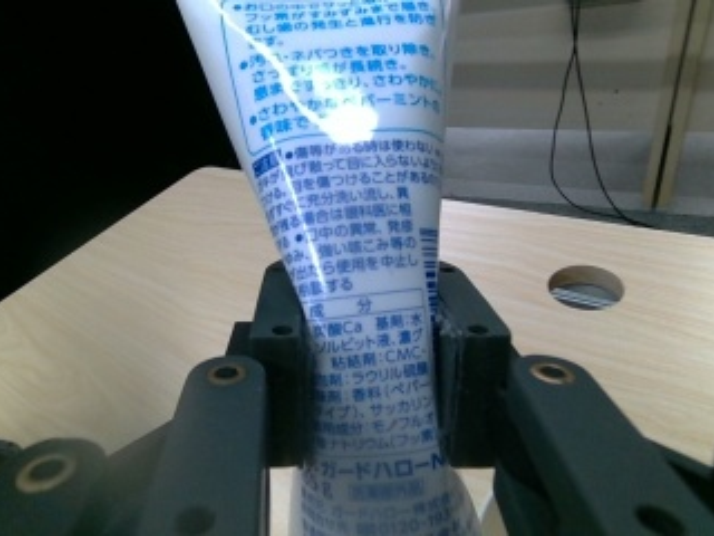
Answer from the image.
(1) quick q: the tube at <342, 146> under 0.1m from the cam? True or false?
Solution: True.
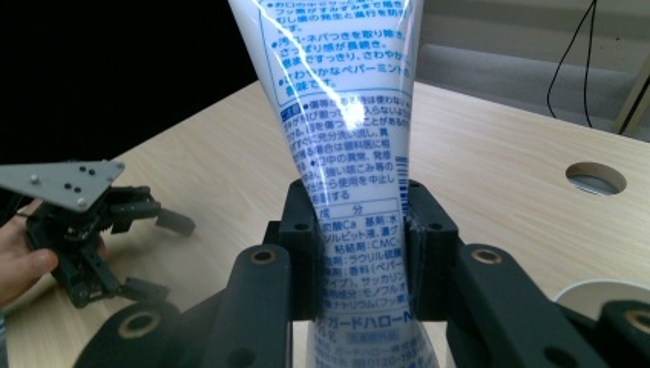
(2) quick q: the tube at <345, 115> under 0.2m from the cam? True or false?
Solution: True.
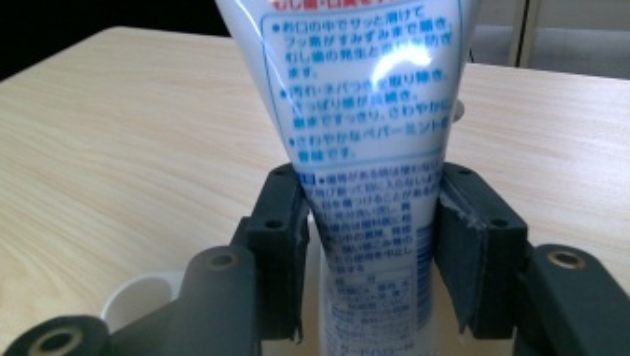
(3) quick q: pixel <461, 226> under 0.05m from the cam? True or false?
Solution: False.
